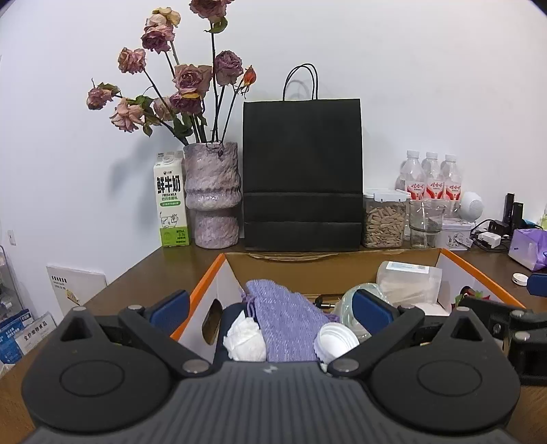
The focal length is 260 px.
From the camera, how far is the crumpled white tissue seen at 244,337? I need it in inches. 7.3 inches, roughly.
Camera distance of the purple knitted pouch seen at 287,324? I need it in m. Around 0.214 metres.
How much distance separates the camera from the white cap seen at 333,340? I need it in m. Roughly 0.202 metres from the viewpoint.
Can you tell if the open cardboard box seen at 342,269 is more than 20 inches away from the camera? No
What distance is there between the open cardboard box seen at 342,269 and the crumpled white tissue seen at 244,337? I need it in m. Around 0.200 metres, point to point.
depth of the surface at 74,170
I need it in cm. Looks like 70.2 centimetres.
